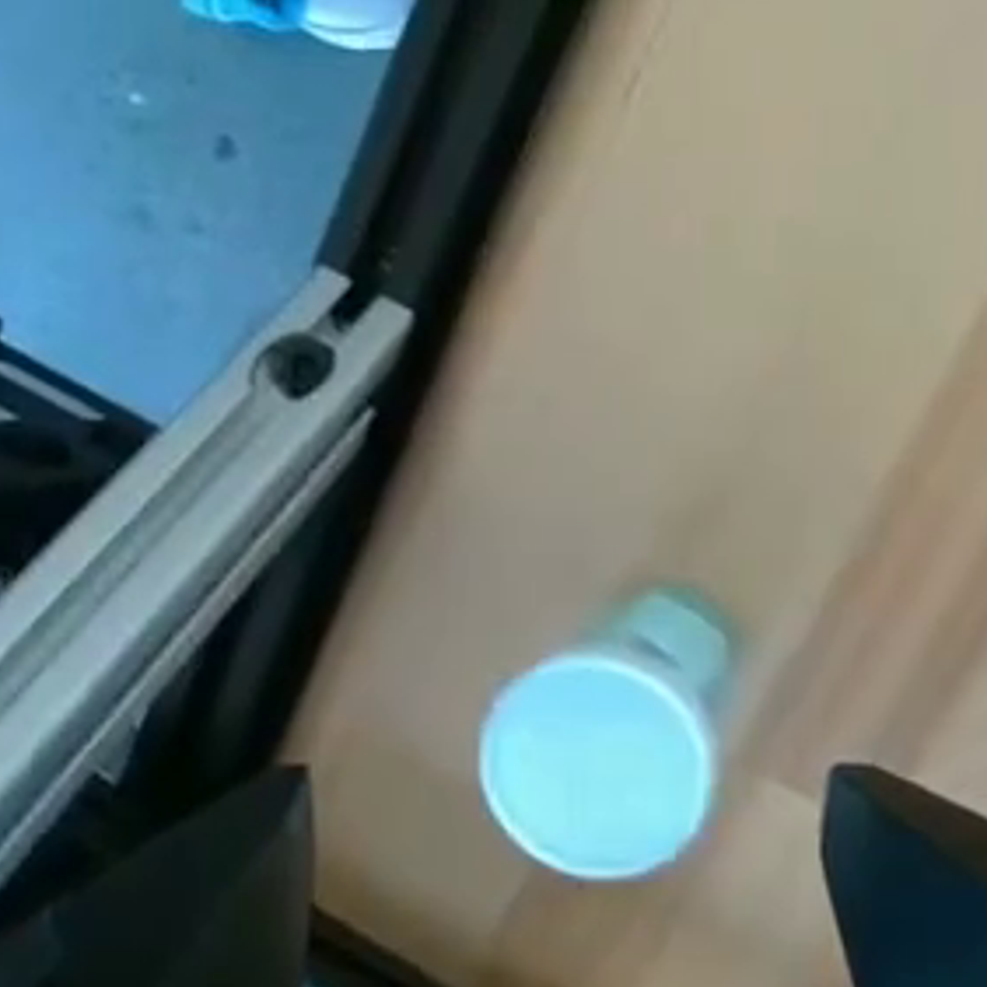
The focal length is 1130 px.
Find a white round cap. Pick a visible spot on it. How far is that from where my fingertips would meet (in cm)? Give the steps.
Where the fingertips would meet: pixel (587, 812), depth: about 10.9 cm
White round cap: pixel (600, 757), depth: about 13.2 cm
Ahead = object depth - fingertip depth = 13.2 - 10.9 = 2.3 cm
Right of the fingertips: about 0.4 cm
Down from the fingertips: about -0.2 cm
Distance = sqrt(ahead^2 + right^2 + down^2) = sqrt(2.3^2 + 0.4^2 + (-0.2)^2) = 2.3 cm
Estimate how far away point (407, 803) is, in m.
0.216
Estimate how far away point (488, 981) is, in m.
0.217
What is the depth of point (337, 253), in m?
0.194
